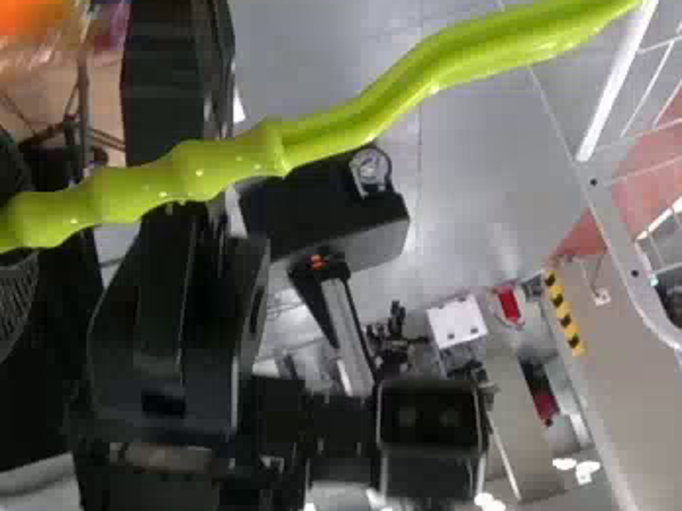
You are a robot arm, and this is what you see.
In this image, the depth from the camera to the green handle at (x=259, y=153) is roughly 15.3 cm.
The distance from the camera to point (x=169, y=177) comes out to 15.4 cm.
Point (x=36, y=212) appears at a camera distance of 16.6 cm.
